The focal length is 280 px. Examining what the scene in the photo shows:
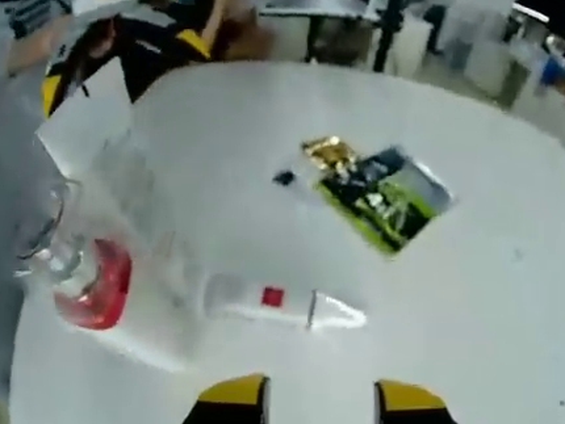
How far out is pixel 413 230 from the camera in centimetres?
27.1

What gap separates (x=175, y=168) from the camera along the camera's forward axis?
1.084ft

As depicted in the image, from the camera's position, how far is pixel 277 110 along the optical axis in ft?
1.380

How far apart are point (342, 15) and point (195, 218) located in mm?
557

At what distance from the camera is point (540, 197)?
338mm

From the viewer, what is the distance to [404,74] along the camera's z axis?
1.872 meters

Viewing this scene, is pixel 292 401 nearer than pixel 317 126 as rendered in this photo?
Yes

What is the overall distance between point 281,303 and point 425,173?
0.862 feet

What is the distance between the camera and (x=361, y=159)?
1.128ft

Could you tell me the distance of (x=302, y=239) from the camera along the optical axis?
26.3cm

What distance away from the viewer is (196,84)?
0.501 meters

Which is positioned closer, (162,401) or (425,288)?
(162,401)

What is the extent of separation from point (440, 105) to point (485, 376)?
528mm

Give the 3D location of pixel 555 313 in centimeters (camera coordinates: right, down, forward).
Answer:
(32.9, 11.0, 20.1)

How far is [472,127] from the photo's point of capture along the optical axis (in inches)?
17.86

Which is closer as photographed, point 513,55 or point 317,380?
point 317,380

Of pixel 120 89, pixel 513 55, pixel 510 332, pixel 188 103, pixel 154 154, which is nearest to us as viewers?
pixel 120 89

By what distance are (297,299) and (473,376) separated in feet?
0.574

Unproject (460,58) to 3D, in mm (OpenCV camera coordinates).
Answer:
(2245, -2206, 2797)

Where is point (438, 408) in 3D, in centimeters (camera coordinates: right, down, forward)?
(5.0, 6.4, 6.4)

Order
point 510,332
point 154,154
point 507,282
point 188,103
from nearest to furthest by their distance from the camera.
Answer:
1. point 510,332
2. point 507,282
3. point 154,154
4. point 188,103

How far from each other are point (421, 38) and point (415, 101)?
5.562 ft

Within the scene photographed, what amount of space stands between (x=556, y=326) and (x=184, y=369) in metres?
0.404
